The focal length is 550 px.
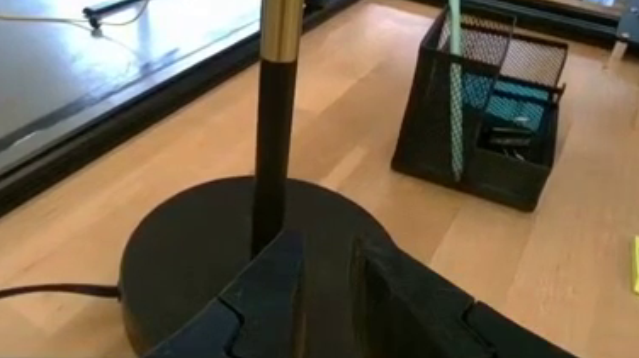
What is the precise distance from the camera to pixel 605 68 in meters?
0.62

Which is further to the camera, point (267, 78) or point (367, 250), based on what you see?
point (267, 78)

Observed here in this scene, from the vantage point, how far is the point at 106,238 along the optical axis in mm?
330

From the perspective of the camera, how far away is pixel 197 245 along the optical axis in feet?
0.97

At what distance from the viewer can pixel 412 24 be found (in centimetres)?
67.8

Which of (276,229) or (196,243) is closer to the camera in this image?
(276,229)

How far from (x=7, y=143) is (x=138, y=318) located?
5.940 ft

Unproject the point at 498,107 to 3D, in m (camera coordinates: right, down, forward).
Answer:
(0.150, -0.061, 0.479)

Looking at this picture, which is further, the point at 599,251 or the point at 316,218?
the point at 599,251

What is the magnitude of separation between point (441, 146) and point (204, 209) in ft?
0.60

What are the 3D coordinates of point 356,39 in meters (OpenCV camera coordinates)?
(0.040, -0.157, 0.623)

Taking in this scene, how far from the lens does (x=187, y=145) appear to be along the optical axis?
1.382ft

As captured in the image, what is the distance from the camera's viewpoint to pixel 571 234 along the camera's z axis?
1.264 feet

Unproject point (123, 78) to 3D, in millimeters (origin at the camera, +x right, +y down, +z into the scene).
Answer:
(-833, -424, 2248)

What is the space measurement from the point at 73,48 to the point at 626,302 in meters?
2.53

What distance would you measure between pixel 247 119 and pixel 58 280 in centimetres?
21.3

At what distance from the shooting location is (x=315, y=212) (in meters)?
0.33

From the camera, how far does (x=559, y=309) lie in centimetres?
32.9

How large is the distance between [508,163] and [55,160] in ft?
1.02

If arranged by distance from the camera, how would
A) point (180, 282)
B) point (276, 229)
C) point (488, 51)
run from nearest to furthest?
point (276, 229) → point (180, 282) → point (488, 51)

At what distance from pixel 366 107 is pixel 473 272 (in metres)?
0.20

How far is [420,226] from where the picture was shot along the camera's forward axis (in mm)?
375

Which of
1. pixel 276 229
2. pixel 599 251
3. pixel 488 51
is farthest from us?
pixel 488 51
